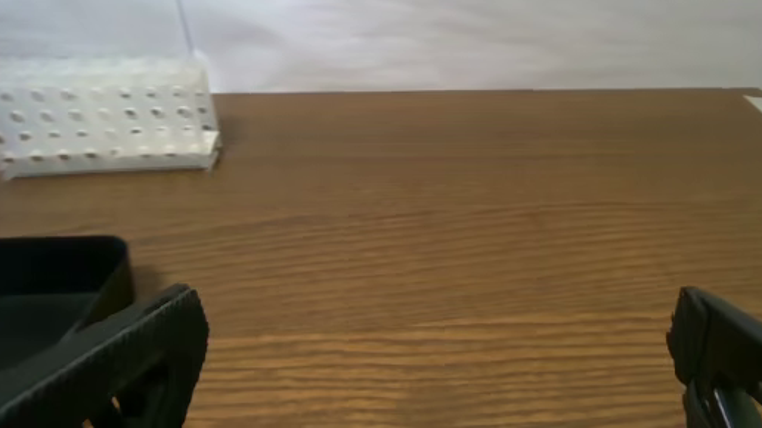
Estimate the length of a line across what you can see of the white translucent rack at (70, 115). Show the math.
Physical size ≈ 10.1 cm
Opposite edges: (90, 59), (95, 171)
Size in the image = √((95 − 90)² + (171 − 59)²) = 112 px
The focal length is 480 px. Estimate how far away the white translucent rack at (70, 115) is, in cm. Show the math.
Distance from the camera = focal length × physical size / size in the image = 480 × 10.1 / 112 = 43.3 cm
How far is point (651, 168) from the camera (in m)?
0.487
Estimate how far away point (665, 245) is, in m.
0.385
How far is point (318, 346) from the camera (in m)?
0.289
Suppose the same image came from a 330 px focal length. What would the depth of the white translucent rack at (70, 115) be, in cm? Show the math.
Distance from the camera = focal length × physical size / size in the image = 330 × 10.1 / 112 = 29.8 cm
